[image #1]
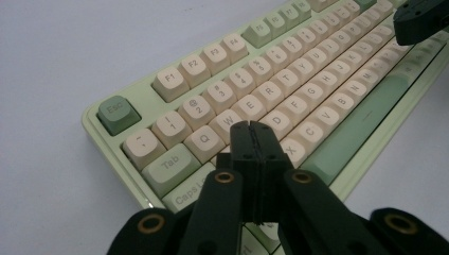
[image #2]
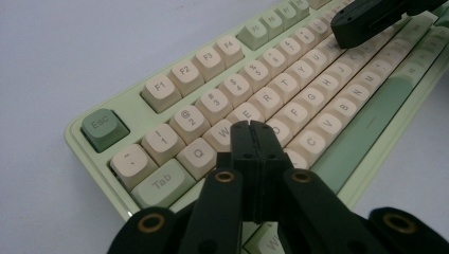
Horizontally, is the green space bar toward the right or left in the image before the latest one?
Right
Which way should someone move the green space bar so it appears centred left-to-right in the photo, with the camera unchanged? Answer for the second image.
Left
